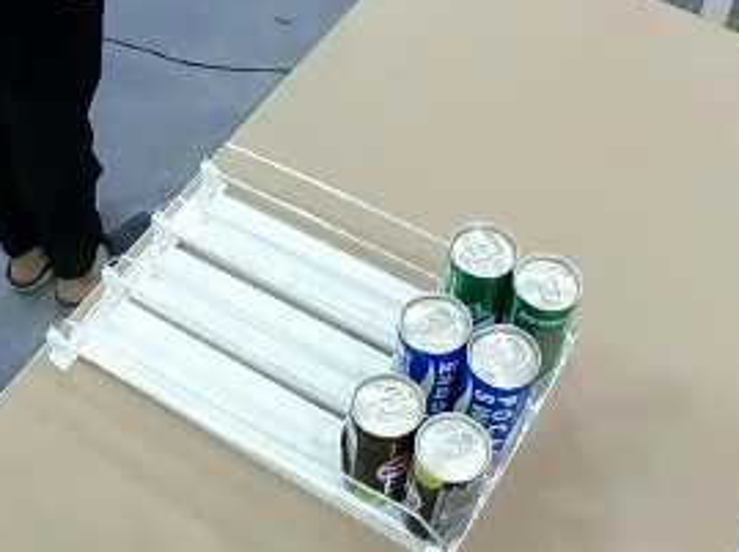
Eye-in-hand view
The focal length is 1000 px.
Of the point at column 141, row 465 and the point at column 614, row 248, the one sitting further away is the point at column 614, row 248.
The depth of the point at column 471, row 394 is 0.688 m.
Measured from the camera, the point at column 267, row 190 is 0.943 m away.
